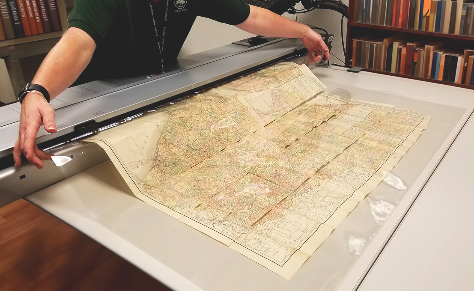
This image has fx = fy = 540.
Q: How distant is the black wristwatch at [33, 88] from the beige paper sheet at [261, 162]? Roughly is fine.
A: 2 ft
Q: How distant is the point at [95, 126] from the point at [370, 133]? Roughly is fine.
A: 2 ft
Q: How distant is the point at [80, 39] from the point at [285, 151]? Roughly is fine.
A: 2 ft
Q: From this vantage point, how far off is the black wristwatch at [33, 88]? Roughly is fine.
A: 4 ft
Q: What distance separates the beige paper sheet at [261, 162] from the camera? Roughly is fine.
A: 4 ft
